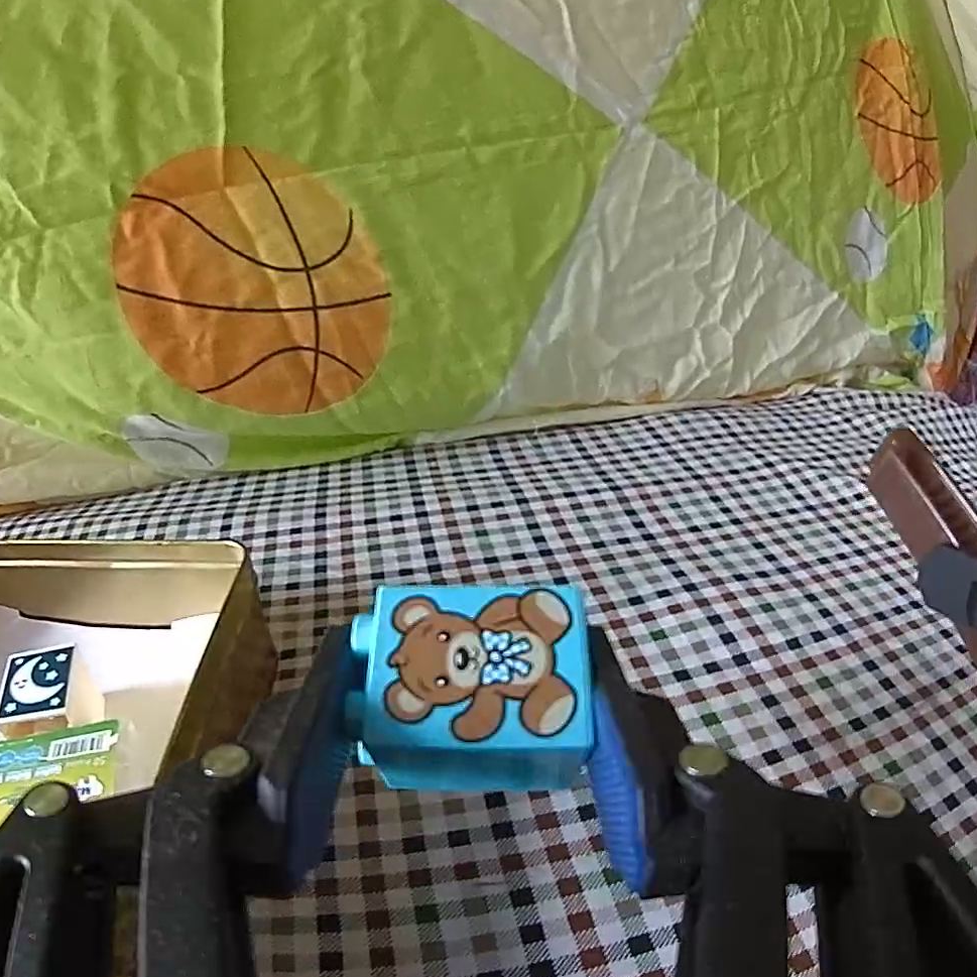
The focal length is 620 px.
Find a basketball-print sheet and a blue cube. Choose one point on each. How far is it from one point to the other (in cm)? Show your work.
Basketball-print sheet: pixel (103, 146), depth ≈ 24.6 cm
Blue cube: pixel (478, 692), depth ≈ 9.7 cm
Difference in the image plane ≈ 28.5 cm
Depth difference = 24.6 - 9.7 = 14.9 cm
Total distance = √(difference in the image plane² + depth difference²) = √(28.5² + 14.9²) = 32.2 cm
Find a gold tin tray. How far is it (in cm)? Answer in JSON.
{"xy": [103, 583], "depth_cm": 23.5}
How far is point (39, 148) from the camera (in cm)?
23.3
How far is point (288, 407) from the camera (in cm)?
34.7
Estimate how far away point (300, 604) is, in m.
0.271
